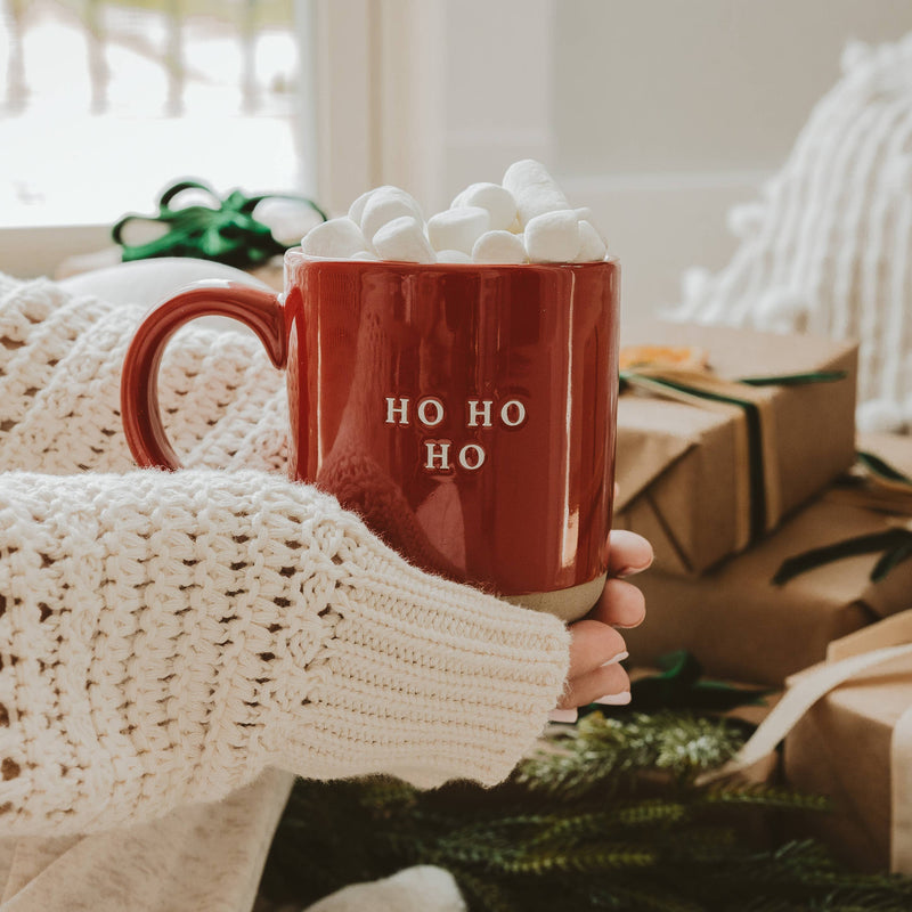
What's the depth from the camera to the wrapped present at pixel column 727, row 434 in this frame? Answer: About 0.670 m.
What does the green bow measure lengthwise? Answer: Somewhere around 0.088 m.
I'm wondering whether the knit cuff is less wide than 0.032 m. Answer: no
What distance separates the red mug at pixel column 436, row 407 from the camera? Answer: Looks like 0.396 m.
